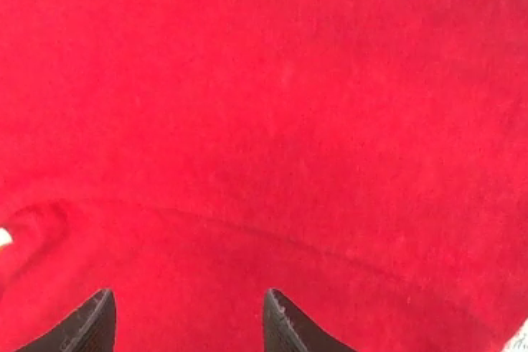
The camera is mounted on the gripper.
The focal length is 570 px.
[INFO] the red cloth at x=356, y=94 z distance from camera: 217mm
